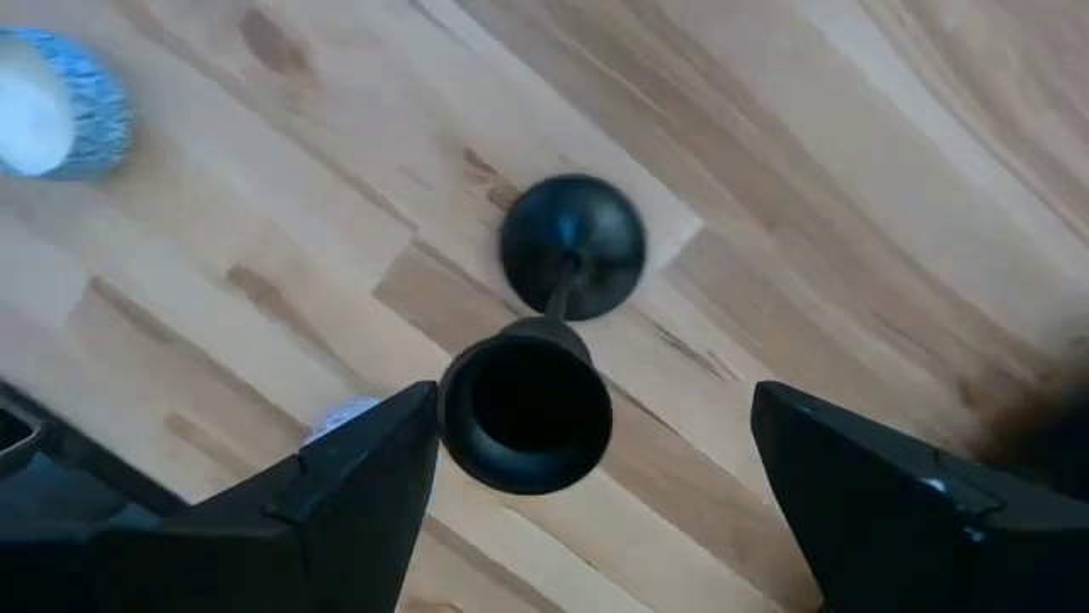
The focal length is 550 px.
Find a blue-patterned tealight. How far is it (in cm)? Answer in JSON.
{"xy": [65, 113], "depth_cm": 22.9}
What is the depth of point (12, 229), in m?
0.281
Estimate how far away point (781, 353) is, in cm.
27.5
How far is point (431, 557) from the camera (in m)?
0.326
